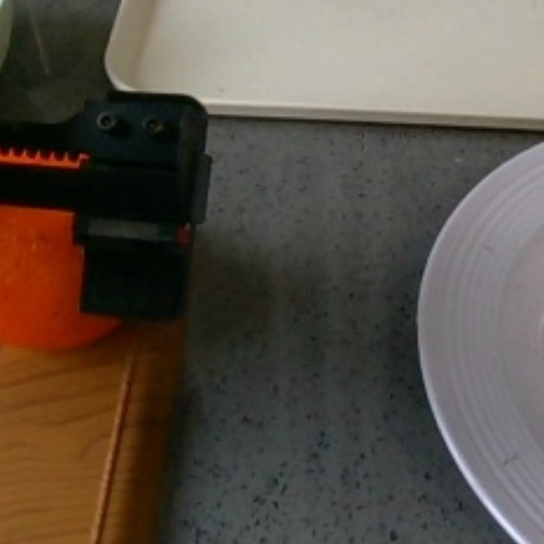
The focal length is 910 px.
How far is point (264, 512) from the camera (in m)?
0.313
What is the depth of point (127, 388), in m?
0.324
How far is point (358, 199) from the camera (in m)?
0.404
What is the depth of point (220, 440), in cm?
33.0
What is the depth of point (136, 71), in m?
0.453
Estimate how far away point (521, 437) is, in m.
0.298
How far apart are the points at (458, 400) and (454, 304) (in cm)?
3.9
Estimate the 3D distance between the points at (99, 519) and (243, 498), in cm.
5.0
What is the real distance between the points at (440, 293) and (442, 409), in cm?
4.7
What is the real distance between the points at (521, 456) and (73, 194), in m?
0.161
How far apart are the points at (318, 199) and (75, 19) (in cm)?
18.6
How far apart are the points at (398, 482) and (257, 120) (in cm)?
19.5
